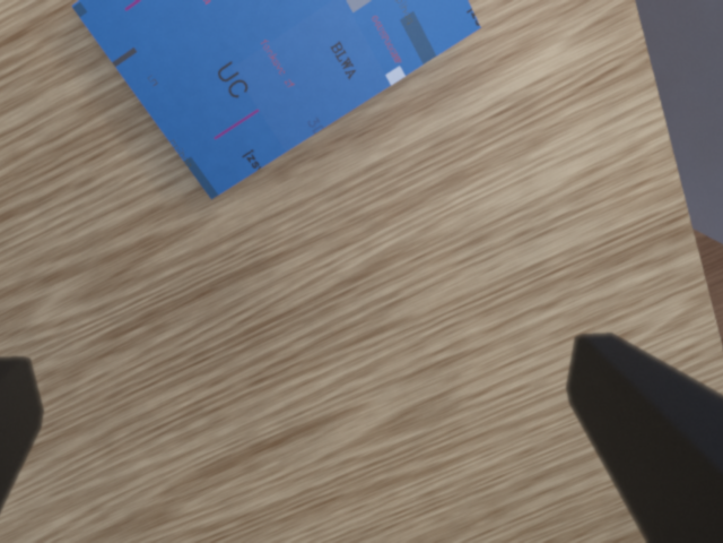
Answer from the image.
The z-distance from the camera to the surface at column 533, row 55 is 15 inches.
In this image, the surface at column 662, row 98 is behind the surface at column 99, row 41 by roughly 29 inches.
The actual distance between the book at column 263, row 67 and the surface at column 18, row 27 is close to 5 inches.
Judging by eye, the book at column 263, row 67 is 13 inches from the camera.
The distance separating the surface at column 491, row 248 and the surface at column 99, row 41 is roughly 11 inches.
